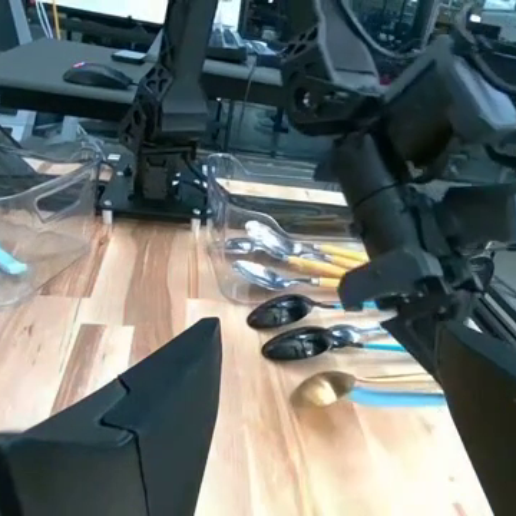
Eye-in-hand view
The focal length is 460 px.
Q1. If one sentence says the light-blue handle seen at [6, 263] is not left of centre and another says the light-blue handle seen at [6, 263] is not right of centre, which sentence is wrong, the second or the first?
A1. the first

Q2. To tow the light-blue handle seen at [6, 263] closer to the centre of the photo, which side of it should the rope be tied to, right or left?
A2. right

